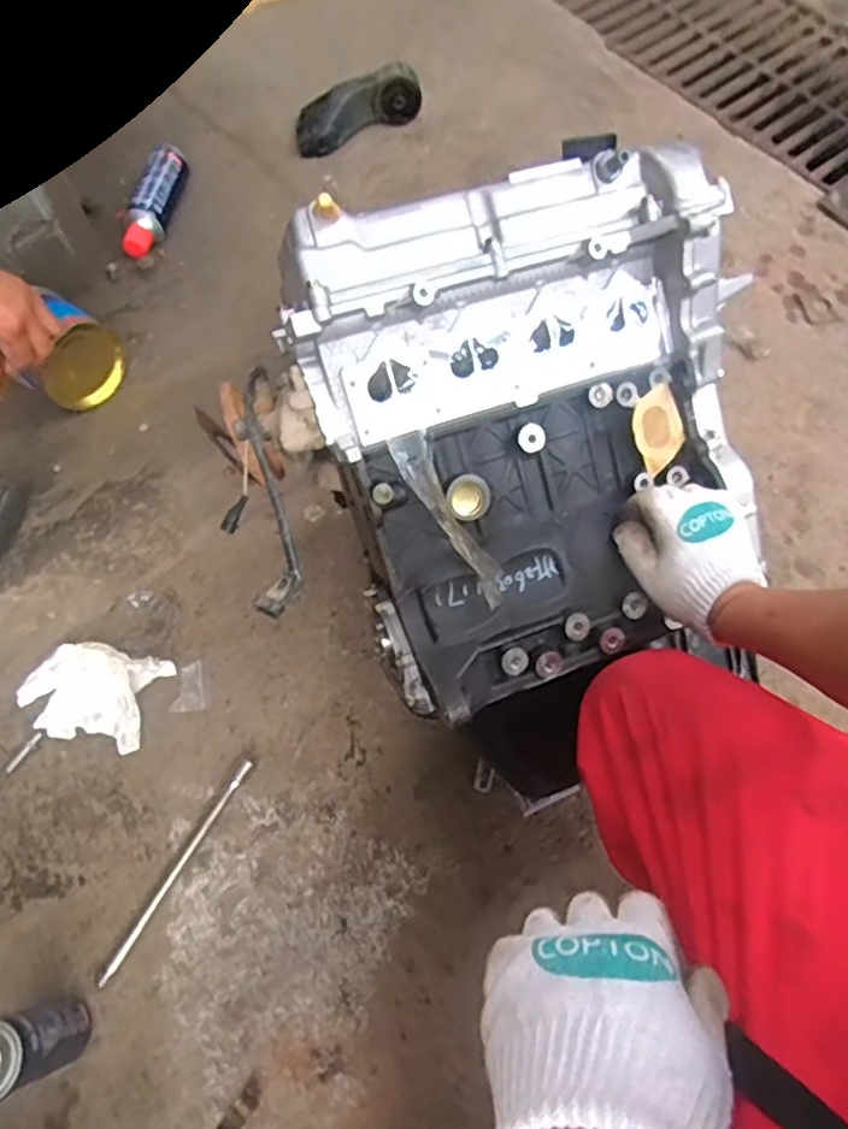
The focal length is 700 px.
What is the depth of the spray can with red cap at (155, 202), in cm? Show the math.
Endpoints: (177, 148), (131, 259)
Actual size ≈ 18.0 cm
Apparent size = √((177 - 131)² + (259 - 148)²) = 120 px
Depth = focal length × actual size / apparent size = 700 × 18.0 / 120 = 105.0 cm
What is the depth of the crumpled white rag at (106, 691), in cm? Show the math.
Endpoints: (16, 690), (141, 723)
Actual size ≈ 14.5 cm
Apparent size = √((141 - 16)² + (723 - 690)²) = 129 px
Depth = focal length × actual size / apparent size = 700 × 14.5 / 129 = 78.7 cm
